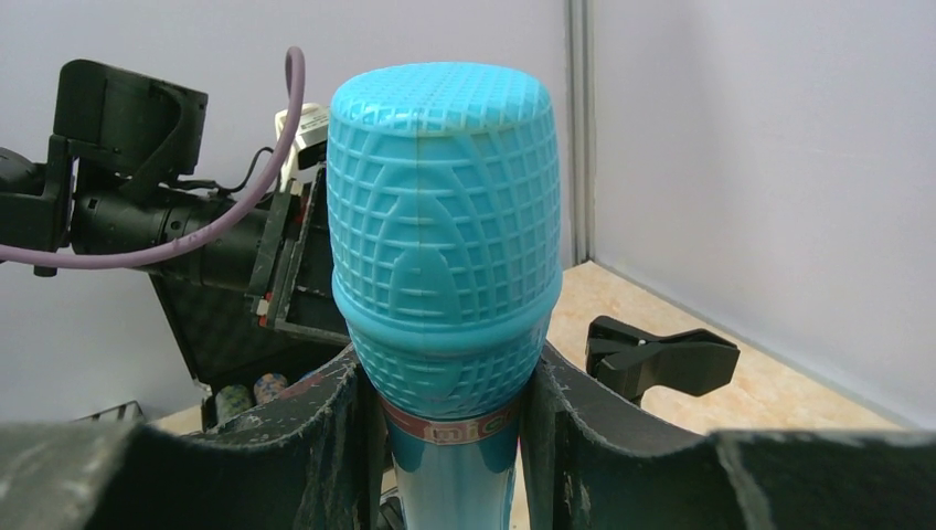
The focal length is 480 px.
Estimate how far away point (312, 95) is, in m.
0.590
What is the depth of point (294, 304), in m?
0.268
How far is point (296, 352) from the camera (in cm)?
61.5
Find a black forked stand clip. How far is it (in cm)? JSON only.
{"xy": [683, 361], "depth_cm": 25.6}
